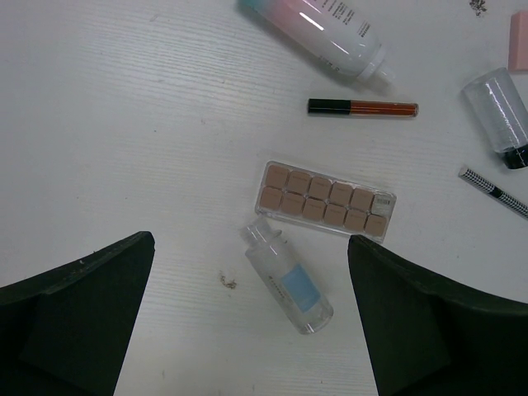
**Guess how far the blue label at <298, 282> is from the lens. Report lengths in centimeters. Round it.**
It's about 28 cm away.

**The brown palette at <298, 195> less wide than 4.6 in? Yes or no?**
Yes

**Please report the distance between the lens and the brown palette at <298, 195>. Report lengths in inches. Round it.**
That's 12 in.

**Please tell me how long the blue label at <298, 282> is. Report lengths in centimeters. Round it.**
Best guess, 4 cm.

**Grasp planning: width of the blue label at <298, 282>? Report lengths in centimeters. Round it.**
Probably around 2 cm.

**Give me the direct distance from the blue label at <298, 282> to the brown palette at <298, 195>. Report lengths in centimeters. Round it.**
I get 8 cm.

